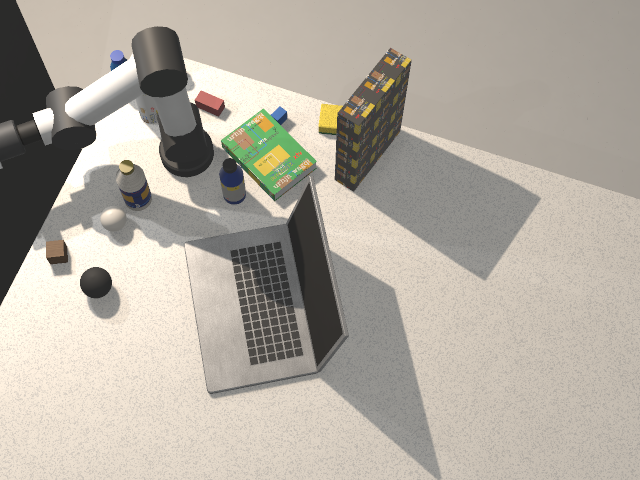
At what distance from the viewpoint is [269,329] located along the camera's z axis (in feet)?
6.746

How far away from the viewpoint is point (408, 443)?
1.973m

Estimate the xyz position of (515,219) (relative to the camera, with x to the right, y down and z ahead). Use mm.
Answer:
(435, -46, 2177)

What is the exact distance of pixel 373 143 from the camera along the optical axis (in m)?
2.113

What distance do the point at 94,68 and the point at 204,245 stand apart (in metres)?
1.383

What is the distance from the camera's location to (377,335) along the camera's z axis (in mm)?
2066

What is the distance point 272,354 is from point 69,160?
4.243 feet

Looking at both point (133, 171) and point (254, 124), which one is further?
point (254, 124)

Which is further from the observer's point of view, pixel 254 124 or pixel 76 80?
pixel 76 80

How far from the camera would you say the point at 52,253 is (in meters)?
2.096

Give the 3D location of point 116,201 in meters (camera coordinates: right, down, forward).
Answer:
(-0.456, -0.086, 2.190)

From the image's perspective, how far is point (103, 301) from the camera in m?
2.093

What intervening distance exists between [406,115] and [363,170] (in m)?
1.091

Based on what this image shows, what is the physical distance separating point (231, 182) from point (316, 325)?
1.188 feet

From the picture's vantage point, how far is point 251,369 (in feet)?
6.633

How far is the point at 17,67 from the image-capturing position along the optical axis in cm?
252.1
